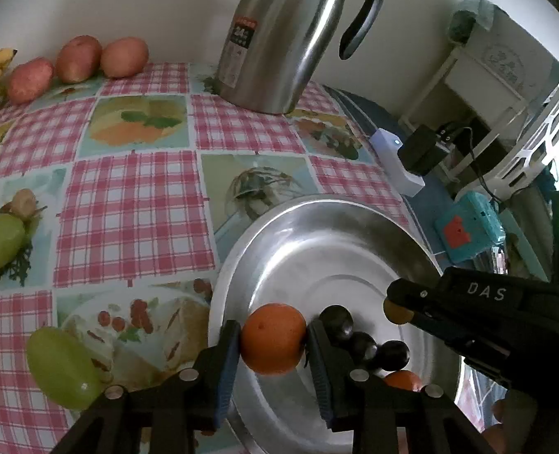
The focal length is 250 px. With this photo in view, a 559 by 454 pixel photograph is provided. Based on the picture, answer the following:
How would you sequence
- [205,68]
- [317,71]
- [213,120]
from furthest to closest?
[317,71] → [205,68] → [213,120]

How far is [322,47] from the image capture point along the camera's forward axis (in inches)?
10.01

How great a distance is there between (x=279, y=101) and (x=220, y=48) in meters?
0.178

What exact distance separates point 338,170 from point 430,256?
0.142m

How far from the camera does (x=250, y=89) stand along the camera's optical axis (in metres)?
0.283

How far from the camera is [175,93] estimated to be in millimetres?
274

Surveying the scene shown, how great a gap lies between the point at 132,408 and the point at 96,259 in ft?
0.408

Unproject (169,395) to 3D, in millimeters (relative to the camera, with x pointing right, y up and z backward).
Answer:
(-33, -50, -59)

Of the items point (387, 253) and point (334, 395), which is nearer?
point (334, 395)

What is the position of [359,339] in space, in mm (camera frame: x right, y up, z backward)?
(58, -78, -161)

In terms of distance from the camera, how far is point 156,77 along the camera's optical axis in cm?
28.7

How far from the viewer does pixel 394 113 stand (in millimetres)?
571

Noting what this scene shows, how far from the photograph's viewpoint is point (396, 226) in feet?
0.734

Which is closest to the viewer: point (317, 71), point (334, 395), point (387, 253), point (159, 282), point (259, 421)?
point (334, 395)

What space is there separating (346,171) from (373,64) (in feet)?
1.137

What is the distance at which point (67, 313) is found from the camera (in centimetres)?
11.2

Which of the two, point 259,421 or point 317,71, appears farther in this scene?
point 317,71

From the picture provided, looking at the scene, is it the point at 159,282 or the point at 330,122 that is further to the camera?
the point at 330,122

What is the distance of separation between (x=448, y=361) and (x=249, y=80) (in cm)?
37.2

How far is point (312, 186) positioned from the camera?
25.6 cm

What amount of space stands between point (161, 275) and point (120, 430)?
0.119 metres

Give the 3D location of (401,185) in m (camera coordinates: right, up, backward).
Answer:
(0.167, 0.062, -0.318)

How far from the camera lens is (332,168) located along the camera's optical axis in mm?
288
